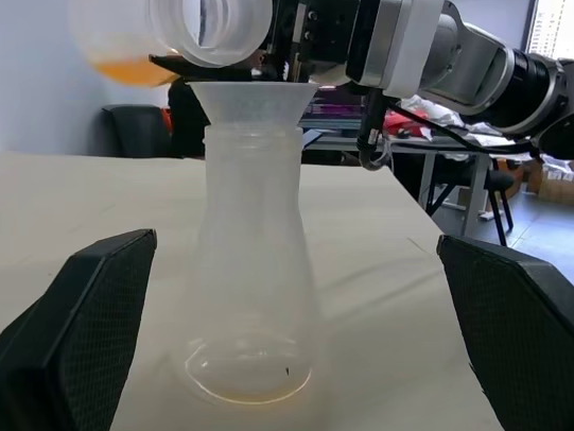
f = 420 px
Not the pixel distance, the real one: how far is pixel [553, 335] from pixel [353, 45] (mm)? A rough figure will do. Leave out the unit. 165
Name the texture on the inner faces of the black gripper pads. A fine grid-like texture
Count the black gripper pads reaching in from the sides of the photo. There are two black gripper pads.
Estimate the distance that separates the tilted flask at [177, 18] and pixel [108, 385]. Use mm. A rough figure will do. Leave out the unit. 156
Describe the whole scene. A translucent flask with a wide, flared top stands on a pale tabletop, while a robot arm holds a tilted container of orange liquid above it. Black gripper pads frame the view at both sides. Behind them is a room with a cluttered table and a dark chair.
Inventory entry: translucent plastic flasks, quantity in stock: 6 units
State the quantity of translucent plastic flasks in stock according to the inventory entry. 6 units
